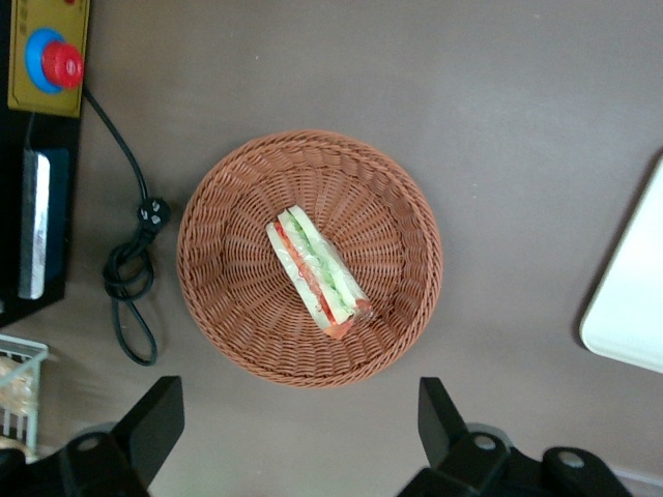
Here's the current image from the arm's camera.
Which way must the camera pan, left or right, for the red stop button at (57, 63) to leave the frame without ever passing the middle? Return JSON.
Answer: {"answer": "right"}
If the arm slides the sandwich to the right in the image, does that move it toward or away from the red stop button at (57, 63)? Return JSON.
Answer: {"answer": "away from"}
